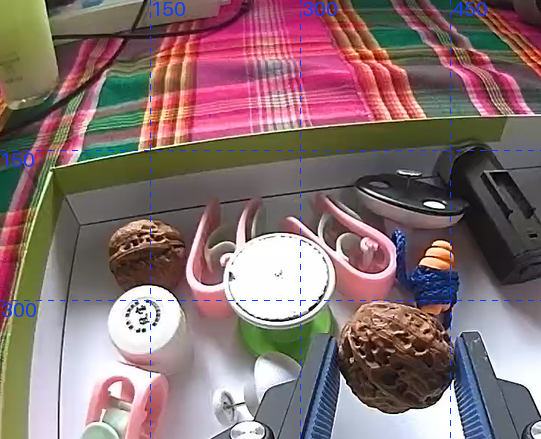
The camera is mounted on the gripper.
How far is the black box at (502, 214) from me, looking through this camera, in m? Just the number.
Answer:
0.16
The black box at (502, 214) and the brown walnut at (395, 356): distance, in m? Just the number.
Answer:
0.09
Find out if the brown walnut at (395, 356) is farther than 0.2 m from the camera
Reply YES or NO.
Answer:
NO
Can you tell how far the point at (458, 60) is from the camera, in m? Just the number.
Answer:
0.29
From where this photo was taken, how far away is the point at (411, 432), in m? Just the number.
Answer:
0.13
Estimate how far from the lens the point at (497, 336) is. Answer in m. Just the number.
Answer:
0.15
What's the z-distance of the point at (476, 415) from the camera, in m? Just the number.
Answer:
0.08
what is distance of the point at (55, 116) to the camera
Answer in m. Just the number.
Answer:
0.27
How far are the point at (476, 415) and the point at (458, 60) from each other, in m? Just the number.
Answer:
0.28
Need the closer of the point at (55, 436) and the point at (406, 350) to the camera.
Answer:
point at (406, 350)
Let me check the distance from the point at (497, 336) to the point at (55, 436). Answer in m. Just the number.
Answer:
0.17
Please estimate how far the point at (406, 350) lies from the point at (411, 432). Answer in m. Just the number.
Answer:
0.05
